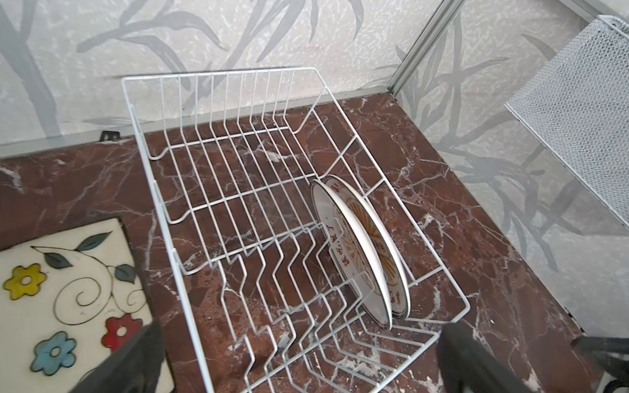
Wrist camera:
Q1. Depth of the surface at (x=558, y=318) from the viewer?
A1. Approximately 25.5 in.

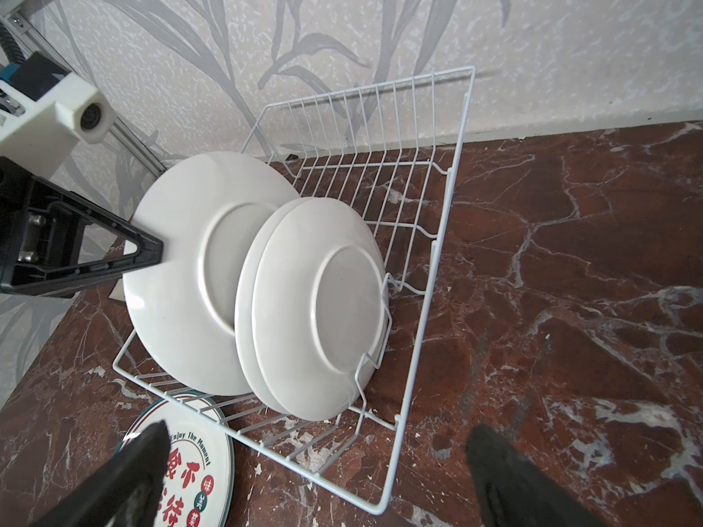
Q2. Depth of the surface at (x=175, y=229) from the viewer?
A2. Approximately 8.2 in.

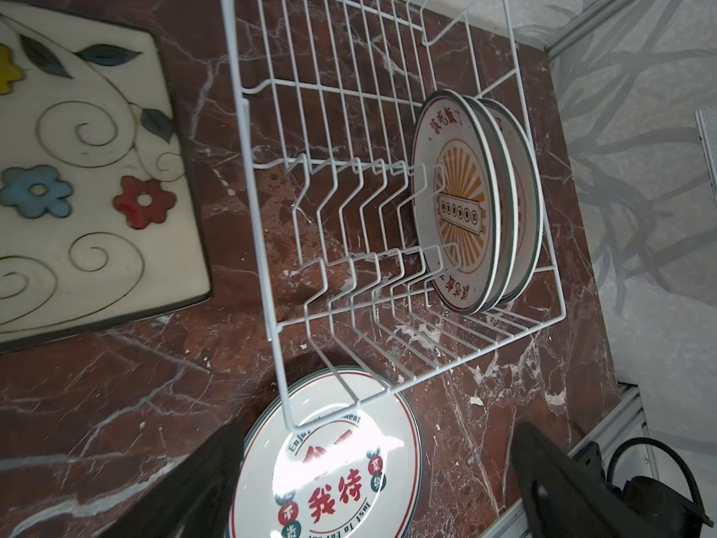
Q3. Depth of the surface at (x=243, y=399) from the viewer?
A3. Approximately 11.2 in.

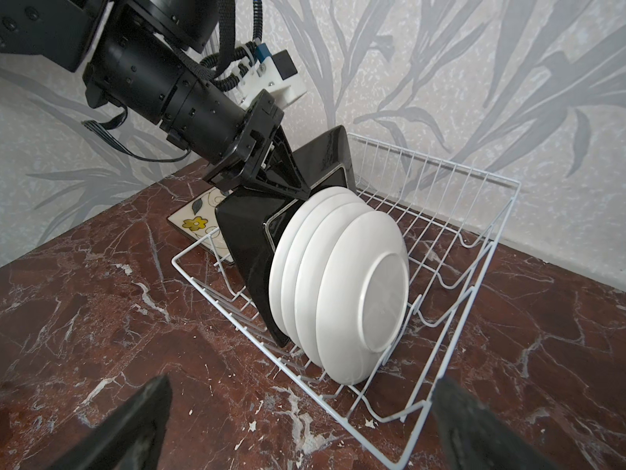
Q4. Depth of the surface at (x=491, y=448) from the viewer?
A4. Approximately 2.7 in.

